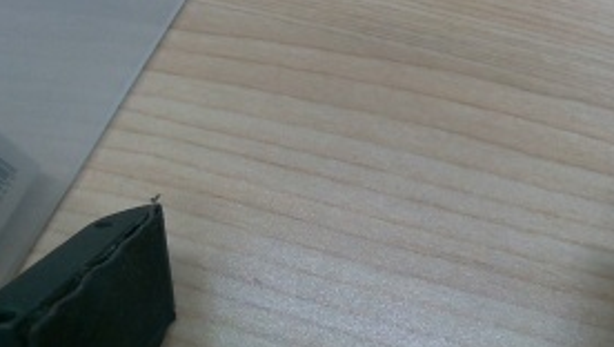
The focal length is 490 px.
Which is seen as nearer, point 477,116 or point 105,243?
point 105,243

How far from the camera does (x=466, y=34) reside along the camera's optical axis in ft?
0.41

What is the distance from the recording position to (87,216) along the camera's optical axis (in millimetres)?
109

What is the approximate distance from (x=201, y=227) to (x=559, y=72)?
9.3cm

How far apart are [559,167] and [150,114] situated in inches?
3.78

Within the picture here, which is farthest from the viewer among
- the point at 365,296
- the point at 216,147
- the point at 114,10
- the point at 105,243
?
the point at 114,10

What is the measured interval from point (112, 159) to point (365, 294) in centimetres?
6.6

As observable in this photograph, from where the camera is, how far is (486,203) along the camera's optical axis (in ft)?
0.33

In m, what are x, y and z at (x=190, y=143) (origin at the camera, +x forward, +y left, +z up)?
(0.116, 0.027, 0.007)

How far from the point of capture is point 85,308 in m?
0.06

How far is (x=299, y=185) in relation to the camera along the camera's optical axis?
107 millimetres

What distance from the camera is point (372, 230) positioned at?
100mm

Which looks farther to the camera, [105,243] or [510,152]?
[510,152]

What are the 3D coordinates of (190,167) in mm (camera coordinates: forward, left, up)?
(112, 26, 1)

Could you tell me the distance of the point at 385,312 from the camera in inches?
3.59

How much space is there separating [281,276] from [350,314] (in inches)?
0.62

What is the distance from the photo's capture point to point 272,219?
4.09 inches

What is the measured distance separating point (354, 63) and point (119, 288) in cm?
7.8

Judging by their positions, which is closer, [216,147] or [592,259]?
[592,259]

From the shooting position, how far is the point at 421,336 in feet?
0.29

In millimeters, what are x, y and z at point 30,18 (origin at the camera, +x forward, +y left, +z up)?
(137, 72, 41)

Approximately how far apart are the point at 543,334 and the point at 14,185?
10.6 centimetres

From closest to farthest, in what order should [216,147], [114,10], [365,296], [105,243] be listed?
[105,243], [365,296], [216,147], [114,10]
